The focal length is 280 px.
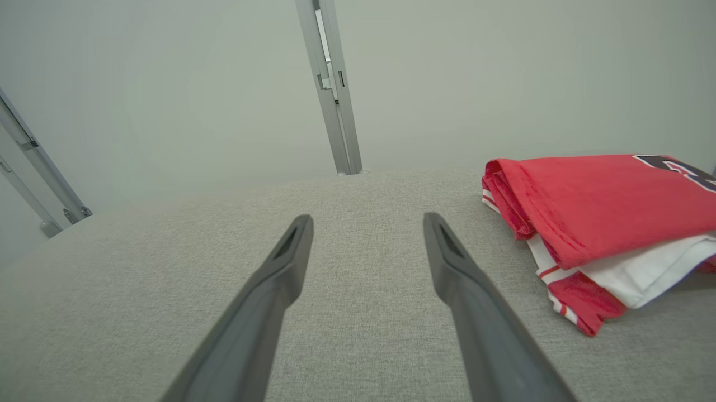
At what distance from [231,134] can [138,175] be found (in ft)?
1.30

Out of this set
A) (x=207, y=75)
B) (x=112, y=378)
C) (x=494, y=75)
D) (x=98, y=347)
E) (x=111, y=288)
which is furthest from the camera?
(x=207, y=75)

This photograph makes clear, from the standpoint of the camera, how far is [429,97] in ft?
2.17

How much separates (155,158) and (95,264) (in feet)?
1.97

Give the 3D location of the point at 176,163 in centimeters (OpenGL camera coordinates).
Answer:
(-56.1, 11.1, -84.7)

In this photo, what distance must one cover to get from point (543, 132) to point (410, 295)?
25.58 inches

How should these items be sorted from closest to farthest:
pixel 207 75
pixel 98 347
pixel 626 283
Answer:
pixel 626 283
pixel 98 347
pixel 207 75

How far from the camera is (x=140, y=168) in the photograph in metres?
0.87

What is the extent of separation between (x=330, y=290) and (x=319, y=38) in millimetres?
594

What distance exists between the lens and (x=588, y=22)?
546 mm

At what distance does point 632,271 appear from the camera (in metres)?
0.18

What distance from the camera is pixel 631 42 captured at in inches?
21.70

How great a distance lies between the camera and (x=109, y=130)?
0.81 m

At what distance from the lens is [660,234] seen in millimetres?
172

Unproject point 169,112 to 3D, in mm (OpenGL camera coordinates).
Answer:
(-528, 244, -762)

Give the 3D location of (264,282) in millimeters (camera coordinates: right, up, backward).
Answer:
(-26, -23, -78)

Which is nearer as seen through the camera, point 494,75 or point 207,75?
point 494,75

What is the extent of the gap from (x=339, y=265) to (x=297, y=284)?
7.39 inches

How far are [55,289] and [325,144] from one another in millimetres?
584

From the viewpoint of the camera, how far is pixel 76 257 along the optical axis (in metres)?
0.39

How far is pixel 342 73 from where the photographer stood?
660mm

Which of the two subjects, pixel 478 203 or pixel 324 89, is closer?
pixel 478 203
